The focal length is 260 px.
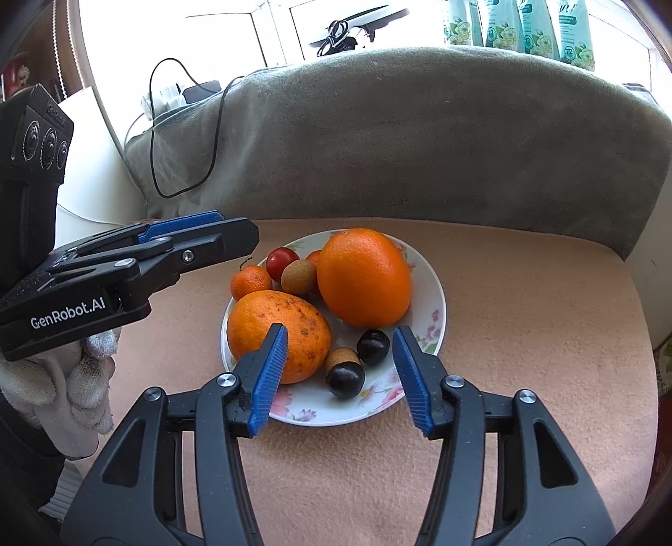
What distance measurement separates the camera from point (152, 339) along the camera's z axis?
246mm

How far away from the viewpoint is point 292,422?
13.4 cm

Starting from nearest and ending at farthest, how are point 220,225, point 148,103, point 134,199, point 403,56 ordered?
point 220,225 < point 403,56 < point 148,103 < point 134,199

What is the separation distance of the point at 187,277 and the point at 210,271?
44 mm

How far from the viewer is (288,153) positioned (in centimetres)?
23.1

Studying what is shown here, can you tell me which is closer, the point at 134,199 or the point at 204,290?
the point at 204,290

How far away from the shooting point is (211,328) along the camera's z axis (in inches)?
9.42

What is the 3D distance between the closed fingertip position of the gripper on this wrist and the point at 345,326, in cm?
7.2

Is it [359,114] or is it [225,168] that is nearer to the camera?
[359,114]

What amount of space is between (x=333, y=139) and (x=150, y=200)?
0.44 metres

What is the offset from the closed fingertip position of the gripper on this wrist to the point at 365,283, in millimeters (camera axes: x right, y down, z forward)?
(16, -25, 30)

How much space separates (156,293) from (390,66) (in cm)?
39.0

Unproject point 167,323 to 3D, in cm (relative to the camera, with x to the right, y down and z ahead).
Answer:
(-20.7, 7.0, 25.9)

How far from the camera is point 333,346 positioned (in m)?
0.19

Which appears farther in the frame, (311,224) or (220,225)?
(311,224)

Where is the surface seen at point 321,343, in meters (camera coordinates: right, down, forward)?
(-0.011, 0.050, 0.161)

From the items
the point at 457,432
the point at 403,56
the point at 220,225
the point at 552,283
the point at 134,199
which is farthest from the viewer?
the point at 134,199

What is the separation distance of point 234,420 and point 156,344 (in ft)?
0.85

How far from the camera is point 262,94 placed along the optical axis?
201 millimetres

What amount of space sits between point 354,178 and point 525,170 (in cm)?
16.2

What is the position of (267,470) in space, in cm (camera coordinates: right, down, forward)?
(-4.9, 14.2, 13.4)

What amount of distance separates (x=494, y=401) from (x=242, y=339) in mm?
136

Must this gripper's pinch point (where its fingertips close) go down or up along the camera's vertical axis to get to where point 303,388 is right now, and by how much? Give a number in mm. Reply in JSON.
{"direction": "down", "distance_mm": 49}

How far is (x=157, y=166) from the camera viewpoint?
311mm

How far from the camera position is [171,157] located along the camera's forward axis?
0.29 m

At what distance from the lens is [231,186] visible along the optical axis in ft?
0.93

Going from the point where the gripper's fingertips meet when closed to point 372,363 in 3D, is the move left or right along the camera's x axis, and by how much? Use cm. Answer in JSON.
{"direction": "right", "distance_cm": 2.3}
